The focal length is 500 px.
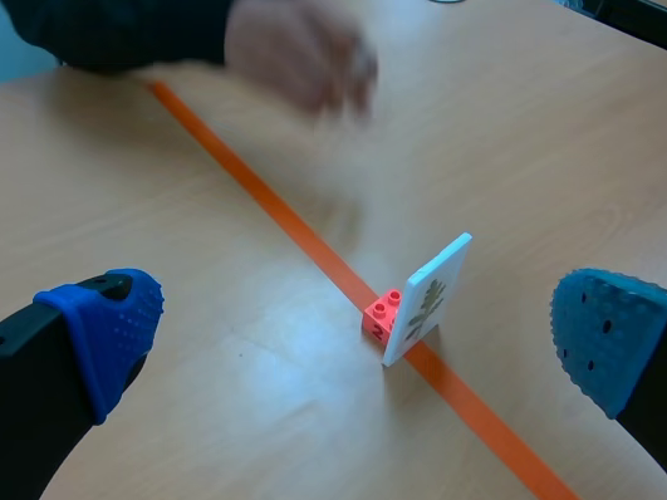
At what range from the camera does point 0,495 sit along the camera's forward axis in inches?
2.75

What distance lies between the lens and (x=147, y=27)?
0.414m

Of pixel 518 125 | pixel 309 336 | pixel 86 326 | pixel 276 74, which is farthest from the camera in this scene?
pixel 518 125

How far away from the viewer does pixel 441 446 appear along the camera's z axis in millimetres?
297

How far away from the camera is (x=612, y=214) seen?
0.427 metres

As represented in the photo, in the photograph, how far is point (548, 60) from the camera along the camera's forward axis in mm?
578

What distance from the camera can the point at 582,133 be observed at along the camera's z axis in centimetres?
49.6

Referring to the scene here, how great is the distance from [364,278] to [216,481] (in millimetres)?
173

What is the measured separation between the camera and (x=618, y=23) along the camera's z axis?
80.4cm

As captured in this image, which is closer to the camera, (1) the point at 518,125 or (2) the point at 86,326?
(2) the point at 86,326

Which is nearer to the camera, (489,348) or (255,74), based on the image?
(489,348)

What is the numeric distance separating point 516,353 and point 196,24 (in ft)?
1.159

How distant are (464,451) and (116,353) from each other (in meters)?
0.256

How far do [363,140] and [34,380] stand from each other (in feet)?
1.374

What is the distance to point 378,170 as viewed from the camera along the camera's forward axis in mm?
445

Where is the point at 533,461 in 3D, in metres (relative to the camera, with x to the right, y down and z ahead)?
(0.120, 0.128, 0.294)

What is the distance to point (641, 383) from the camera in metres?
0.089

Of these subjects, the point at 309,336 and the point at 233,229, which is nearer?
the point at 309,336

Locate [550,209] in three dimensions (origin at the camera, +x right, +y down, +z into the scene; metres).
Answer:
(0.185, -0.035, 0.427)

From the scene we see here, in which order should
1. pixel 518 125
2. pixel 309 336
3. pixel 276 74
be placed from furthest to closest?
pixel 518 125
pixel 276 74
pixel 309 336

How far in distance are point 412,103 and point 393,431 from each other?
1.099 feet

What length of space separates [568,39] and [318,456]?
57.8cm

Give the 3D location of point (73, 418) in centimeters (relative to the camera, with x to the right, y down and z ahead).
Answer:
(-4.7, 3.1, 8.6)
